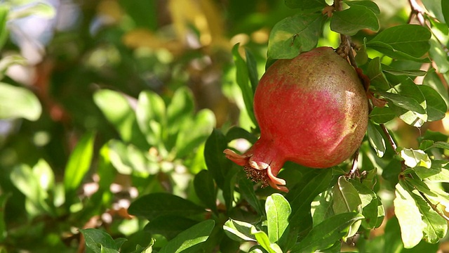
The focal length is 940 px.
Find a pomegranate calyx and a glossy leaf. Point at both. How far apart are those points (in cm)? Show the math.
Pomegranate calyx: at (257, 170), depth ~ 61.1 cm
Glossy leaf: at (244, 82), depth ~ 70.4 cm
Difference across the image ~ 6.2 cm
Depth difference = 70.4 - 61.1 = 9.3 cm
Total distance = sqrt(difference across the image**2 + depth difference**2) = sqrt(6.2**2 + 9.3**2) = 11.2 cm
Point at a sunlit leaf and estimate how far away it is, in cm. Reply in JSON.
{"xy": [163, 206], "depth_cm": 67.6}
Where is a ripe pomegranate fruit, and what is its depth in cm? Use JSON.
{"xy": [305, 116], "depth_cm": 58.1}
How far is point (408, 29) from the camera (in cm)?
61.1
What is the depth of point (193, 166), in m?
0.82
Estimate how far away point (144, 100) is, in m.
0.84
